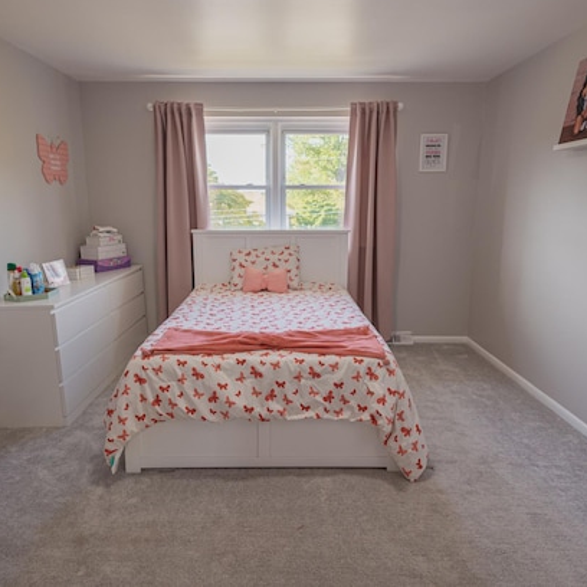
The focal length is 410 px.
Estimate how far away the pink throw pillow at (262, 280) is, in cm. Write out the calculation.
Opposite edges: (242, 279), (289, 281)
Real size ≈ 38.1 cm
Size in pixels = √((289 - 242)² + (281 - 279)²) = 47 px
Depth = focal length × real size / size in pixels = 410 × 38.1 / 47 = 332.4 cm
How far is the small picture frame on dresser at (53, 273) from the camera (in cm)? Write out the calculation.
Opposite edges: (51, 260), (59, 287)
Real size ≈ 18.4 cm
Size in pixels = √((59 - 51)² + (287 - 260)²) = 28 px
Depth = focal length × real size / size in pixels = 410 × 18.4 / 28 = 269.4 cm
